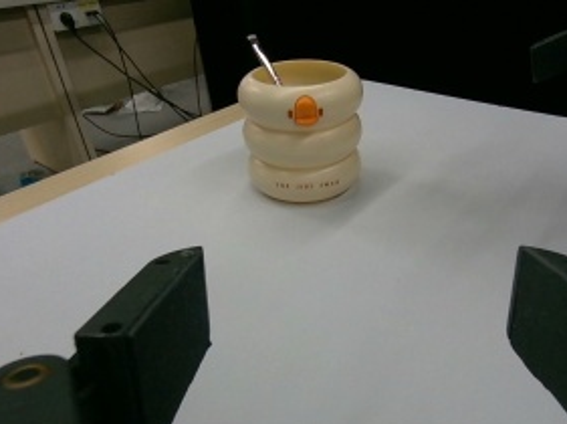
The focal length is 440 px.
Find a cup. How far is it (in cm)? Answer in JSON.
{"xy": [301, 130], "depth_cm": 33.3}
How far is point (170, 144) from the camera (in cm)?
53.9
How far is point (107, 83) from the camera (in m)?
1.471
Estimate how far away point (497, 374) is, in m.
0.236
